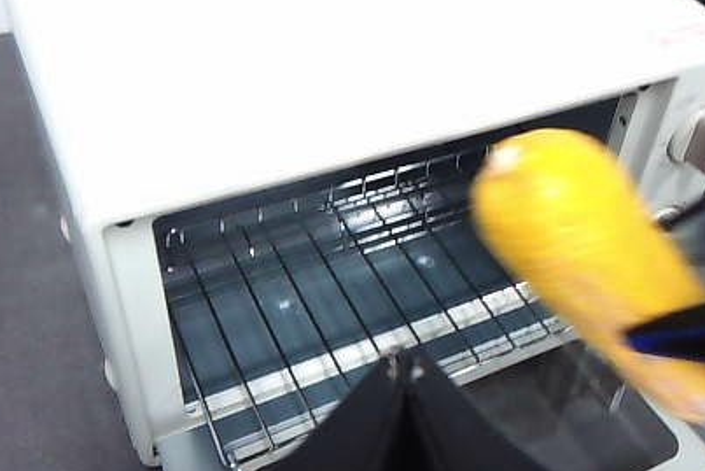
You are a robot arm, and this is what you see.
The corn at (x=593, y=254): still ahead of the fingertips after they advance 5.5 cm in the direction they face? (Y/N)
Y
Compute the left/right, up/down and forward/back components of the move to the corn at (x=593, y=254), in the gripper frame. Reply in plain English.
Move the gripper 5.8 cm right, 2.9 cm down and 12.4 cm forward.
